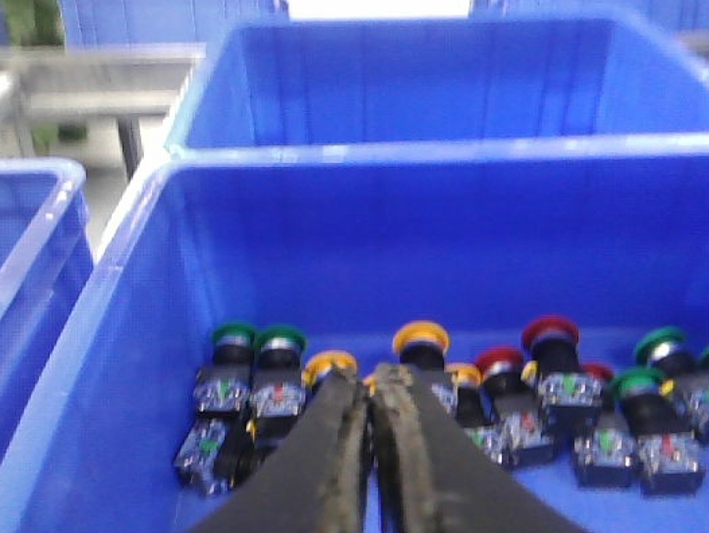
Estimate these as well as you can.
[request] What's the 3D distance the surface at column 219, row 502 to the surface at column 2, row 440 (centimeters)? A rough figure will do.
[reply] Roughly 14cm
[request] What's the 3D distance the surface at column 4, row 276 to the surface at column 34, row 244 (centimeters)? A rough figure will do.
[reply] Roughly 3cm
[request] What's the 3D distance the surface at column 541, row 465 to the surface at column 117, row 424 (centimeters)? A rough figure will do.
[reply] Roughly 26cm
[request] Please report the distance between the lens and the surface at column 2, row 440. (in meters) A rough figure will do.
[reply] Roughly 0.30m
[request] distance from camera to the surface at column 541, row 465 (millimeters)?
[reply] Roughly 418mm
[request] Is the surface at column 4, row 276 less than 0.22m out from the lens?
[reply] No
